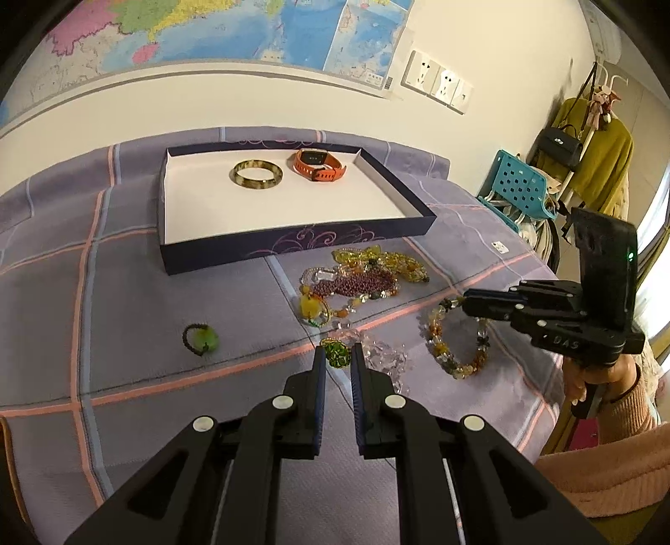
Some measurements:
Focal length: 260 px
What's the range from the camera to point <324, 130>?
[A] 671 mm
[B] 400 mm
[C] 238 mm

[B] 400 mm

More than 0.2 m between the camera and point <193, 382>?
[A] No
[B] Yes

[A] No

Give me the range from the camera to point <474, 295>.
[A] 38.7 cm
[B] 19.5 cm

[B] 19.5 cm

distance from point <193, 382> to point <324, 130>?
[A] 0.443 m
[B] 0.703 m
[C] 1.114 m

[A] 0.443 m

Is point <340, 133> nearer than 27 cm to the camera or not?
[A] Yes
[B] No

[B] No

